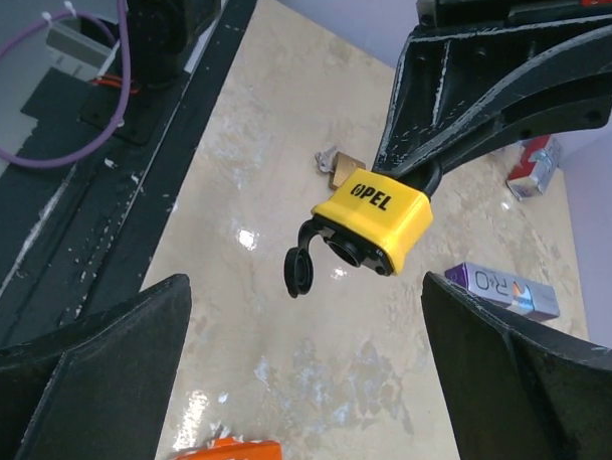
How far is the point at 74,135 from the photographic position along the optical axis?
403 millimetres

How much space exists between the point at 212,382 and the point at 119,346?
0.315 m

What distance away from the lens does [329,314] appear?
46.2 cm

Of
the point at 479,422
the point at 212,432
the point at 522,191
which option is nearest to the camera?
the point at 479,422

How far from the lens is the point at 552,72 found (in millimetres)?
178

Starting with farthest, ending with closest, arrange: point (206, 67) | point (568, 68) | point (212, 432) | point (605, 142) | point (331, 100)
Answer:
point (605, 142), point (331, 100), point (206, 67), point (212, 432), point (568, 68)

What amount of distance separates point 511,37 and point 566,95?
4.0cm

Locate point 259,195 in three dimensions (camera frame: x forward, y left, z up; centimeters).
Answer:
(48.1, 5.6, 4.1)

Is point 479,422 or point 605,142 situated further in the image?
point 605,142

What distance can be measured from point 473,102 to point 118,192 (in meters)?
0.349

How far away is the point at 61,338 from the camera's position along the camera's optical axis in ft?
0.278

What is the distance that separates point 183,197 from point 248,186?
0.080 metres

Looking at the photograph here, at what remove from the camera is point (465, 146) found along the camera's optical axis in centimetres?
19.8

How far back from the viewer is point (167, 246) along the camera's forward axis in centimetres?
41.1

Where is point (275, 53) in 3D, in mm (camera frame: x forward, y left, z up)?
(583, 44, 259)

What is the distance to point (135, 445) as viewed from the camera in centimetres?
10.1

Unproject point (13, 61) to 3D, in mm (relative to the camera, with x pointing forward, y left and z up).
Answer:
(404, 299, 172)

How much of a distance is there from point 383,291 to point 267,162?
22.1 cm

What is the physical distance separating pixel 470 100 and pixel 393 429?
1.257 ft

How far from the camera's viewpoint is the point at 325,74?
61.3 centimetres

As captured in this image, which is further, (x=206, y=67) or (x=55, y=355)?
(x=206, y=67)

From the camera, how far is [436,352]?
13.0 cm

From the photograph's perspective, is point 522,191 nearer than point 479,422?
No
